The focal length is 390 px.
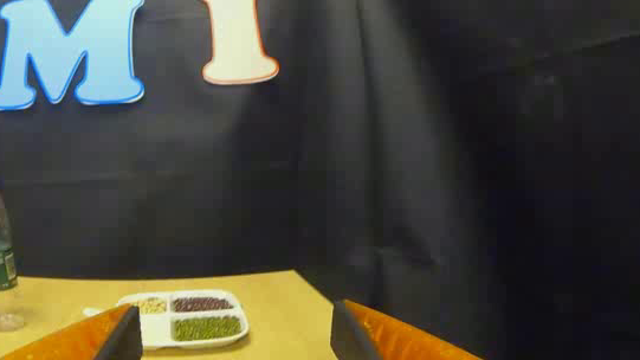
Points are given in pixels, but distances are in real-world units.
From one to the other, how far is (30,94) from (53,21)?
17.7 cm

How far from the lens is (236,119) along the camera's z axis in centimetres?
71.4

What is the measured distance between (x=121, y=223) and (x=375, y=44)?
0.60m

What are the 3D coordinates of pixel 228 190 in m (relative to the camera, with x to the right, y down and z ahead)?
(-0.168, 0.022, 0.708)

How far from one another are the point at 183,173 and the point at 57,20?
441 mm

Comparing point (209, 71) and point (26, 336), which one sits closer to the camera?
point (26, 336)

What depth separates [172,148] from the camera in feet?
2.18

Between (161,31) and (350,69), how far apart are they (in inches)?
14.77

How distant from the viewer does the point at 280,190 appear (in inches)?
29.62

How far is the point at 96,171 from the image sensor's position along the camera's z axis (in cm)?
60.8

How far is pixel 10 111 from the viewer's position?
0.54 m

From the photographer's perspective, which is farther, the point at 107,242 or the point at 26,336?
the point at 107,242

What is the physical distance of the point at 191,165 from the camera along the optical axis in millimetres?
678

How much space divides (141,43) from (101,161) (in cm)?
27.2

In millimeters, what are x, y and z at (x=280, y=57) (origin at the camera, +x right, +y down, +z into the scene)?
(-73, -285, 752)

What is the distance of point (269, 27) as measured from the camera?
0.74 meters

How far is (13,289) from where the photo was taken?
33.3 centimetres

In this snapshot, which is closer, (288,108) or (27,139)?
(27,139)

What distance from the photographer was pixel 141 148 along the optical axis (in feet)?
2.10

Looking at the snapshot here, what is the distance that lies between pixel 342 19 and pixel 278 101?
0.23 meters

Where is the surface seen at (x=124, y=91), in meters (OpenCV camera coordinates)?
(-0.354, -0.186, 0.631)
